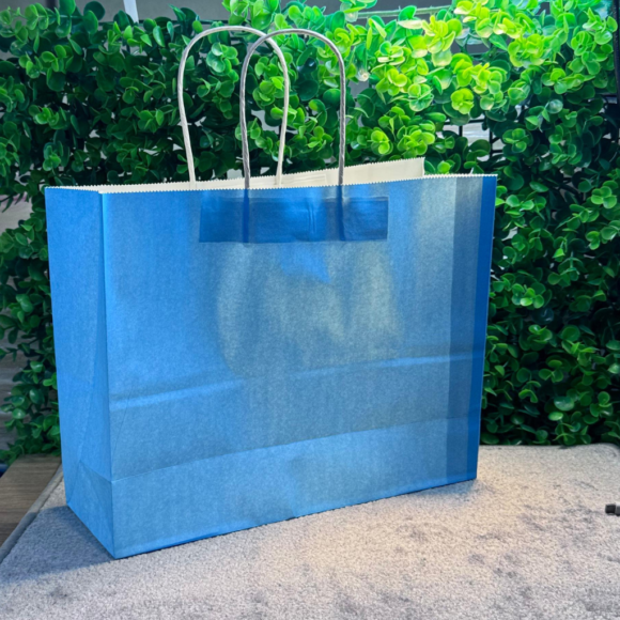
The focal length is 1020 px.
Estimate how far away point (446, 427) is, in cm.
87.0
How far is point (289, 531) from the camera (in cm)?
81.5
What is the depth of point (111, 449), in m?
0.748
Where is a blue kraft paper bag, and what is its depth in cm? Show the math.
Pixel: (264, 349)
Opposite edges: (59, 400), (486, 297)
Span in the image = √((486 − 59)² + (400 − 297)²) = 439 px
True span ≈ 34.0 cm
Distance from the camera = focal length × true span ÷ span in the image = 1020 × 34.0 ÷ 439 = 79.0 cm
